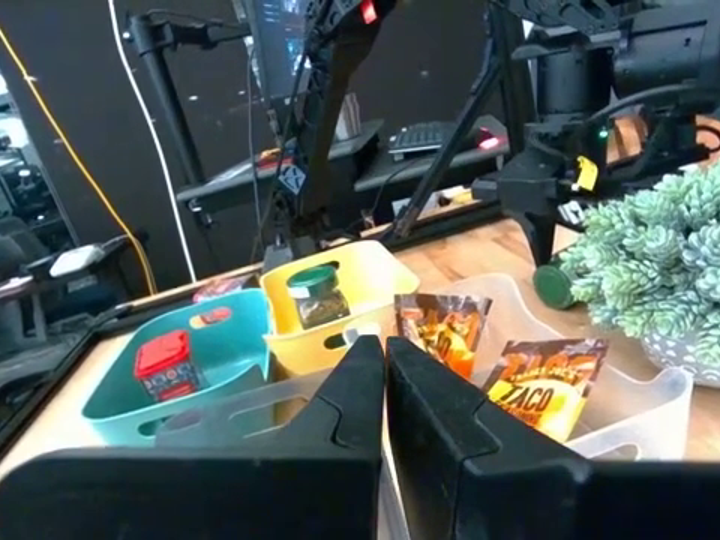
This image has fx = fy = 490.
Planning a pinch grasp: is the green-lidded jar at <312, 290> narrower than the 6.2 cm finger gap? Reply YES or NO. YES
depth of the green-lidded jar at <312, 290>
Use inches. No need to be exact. 16
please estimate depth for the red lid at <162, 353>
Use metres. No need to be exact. 0.42
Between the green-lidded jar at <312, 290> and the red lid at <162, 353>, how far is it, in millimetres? 142
